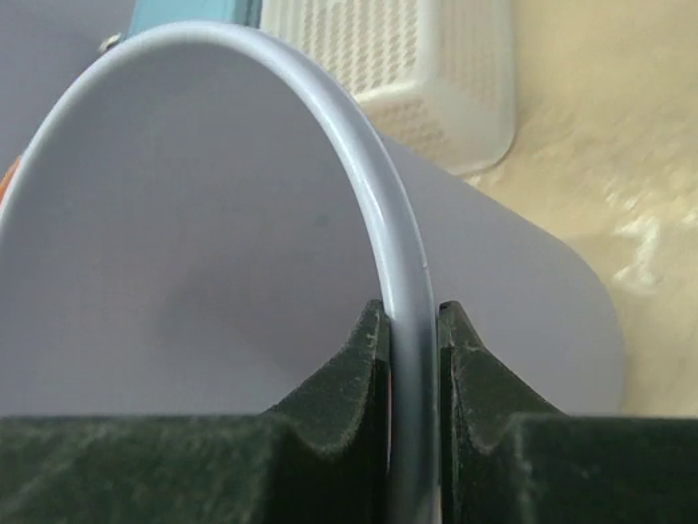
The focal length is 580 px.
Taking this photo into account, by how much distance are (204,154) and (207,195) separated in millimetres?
25

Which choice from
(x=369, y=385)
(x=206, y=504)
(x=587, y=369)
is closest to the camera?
(x=206, y=504)

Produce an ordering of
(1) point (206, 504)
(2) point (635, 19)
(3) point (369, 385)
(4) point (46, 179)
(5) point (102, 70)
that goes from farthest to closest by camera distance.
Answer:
(2) point (635, 19)
(4) point (46, 179)
(5) point (102, 70)
(3) point (369, 385)
(1) point (206, 504)

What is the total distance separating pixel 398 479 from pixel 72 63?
3.331 ft

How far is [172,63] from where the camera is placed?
0.213 m

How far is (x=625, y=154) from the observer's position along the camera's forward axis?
0.442 meters

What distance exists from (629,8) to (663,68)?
0.227 ft

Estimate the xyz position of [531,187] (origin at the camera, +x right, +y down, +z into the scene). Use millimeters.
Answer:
(157, -64, 482)

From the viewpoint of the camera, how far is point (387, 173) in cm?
13.7

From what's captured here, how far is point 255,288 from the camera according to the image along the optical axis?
1.024ft

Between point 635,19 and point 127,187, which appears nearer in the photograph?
point 127,187

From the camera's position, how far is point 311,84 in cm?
15.3

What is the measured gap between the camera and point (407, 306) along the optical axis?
0.418 feet

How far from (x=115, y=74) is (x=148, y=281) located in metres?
0.110

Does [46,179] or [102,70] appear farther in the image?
[46,179]

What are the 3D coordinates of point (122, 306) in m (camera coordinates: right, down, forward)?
(-0.110, 0.022, 0.300)

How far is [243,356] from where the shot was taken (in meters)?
0.321

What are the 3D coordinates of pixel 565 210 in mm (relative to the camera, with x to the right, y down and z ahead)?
(179, -42, 460)

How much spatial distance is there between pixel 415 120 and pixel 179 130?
274 millimetres

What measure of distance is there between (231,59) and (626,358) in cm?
35.1

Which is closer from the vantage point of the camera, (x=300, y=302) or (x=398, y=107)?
(x=300, y=302)

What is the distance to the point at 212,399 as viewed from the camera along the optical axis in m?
0.315

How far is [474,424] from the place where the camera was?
6.9 centimetres
